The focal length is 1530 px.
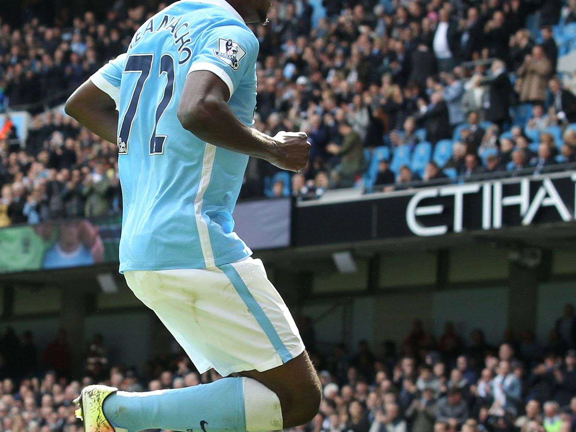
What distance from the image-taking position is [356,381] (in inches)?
786

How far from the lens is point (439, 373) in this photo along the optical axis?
18.6 metres

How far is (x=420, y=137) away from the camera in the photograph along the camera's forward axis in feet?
69.5

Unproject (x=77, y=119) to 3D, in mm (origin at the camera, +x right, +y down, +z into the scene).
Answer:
(-716, -329, 5250)

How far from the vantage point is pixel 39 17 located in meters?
32.9

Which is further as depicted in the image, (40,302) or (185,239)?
(40,302)

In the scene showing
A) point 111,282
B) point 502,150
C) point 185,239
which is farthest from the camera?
point 111,282

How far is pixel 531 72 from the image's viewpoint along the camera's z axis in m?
20.8

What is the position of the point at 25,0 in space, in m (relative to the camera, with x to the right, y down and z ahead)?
(-5.67, -4.67, 33.48)

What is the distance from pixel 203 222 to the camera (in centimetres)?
466

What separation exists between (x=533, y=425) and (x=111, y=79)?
12.1 metres

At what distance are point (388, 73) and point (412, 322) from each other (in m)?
4.23

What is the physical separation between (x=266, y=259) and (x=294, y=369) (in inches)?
745

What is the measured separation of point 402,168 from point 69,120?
7104 mm

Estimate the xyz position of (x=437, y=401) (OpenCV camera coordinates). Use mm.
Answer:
(1751, 2172, 17921)

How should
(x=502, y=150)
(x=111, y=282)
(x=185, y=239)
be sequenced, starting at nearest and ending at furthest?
1. (x=185, y=239)
2. (x=502, y=150)
3. (x=111, y=282)

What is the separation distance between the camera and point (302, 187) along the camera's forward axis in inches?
861

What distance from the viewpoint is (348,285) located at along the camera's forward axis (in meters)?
25.6

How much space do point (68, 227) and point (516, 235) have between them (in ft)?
23.5

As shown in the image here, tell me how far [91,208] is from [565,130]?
25.8 feet

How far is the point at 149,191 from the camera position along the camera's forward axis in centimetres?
471

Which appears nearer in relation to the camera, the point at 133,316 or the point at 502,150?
the point at 502,150
